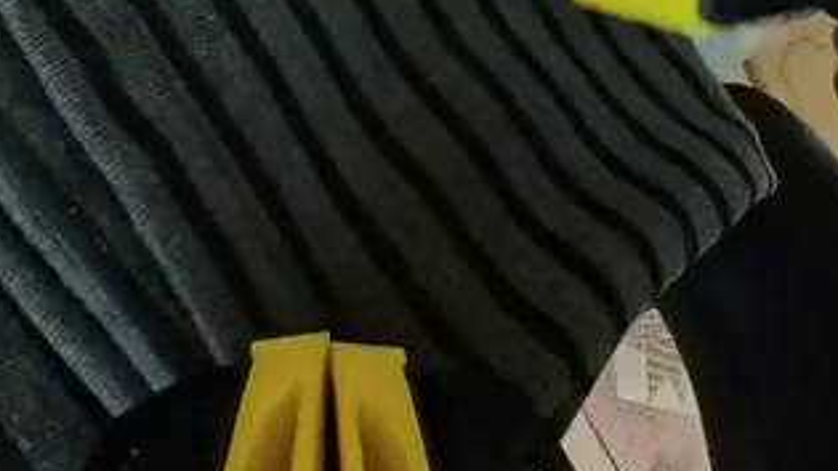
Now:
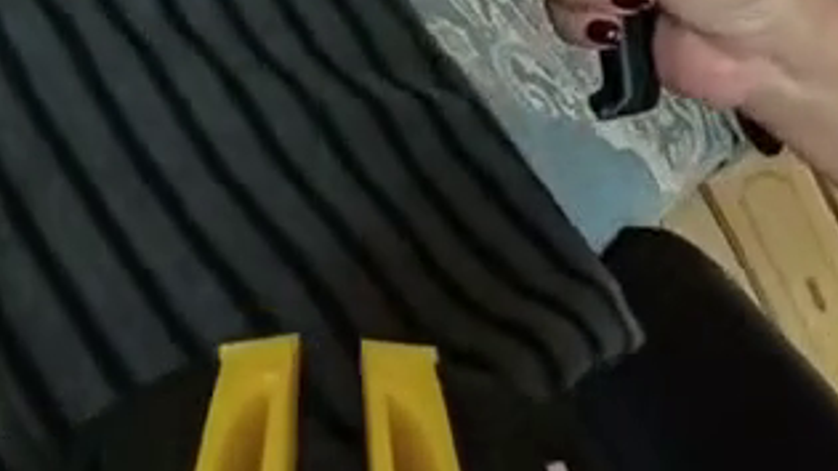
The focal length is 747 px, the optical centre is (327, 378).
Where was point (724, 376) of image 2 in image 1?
[813, 227]
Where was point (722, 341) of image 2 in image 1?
[809, 193]
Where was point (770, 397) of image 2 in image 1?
out of view
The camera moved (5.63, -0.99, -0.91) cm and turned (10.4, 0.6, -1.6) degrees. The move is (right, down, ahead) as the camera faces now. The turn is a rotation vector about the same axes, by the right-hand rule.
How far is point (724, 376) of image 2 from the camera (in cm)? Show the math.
In image 1: (813, 227)
Lens distortion: too large to triangulate
Estimated depth ≈ 43.9 cm
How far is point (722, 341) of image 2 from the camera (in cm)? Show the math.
In image 1: (809, 193)
Lens distortion: too large to triangulate
Estimated depth ≈ 44.9 cm
